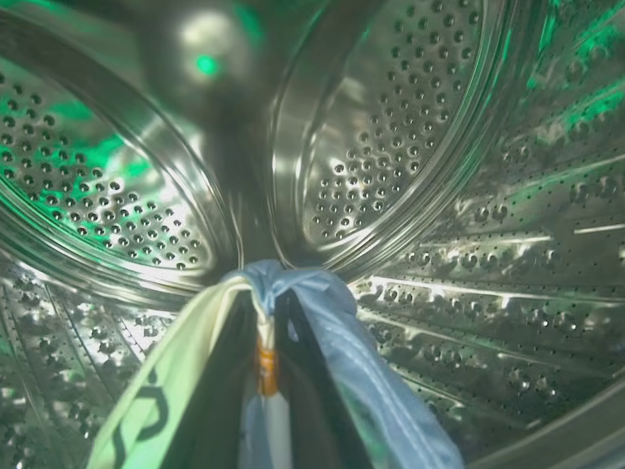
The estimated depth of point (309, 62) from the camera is 274 millimetres.
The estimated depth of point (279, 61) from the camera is 267 millimetres.
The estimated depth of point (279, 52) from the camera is 263 millimetres.
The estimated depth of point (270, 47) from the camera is 259 millimetres.
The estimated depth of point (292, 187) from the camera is 326 millimetres.
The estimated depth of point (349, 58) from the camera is 279 millimetres.
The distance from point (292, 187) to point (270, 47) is 115 millimetres.
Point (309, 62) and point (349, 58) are 31 millimetres apart.
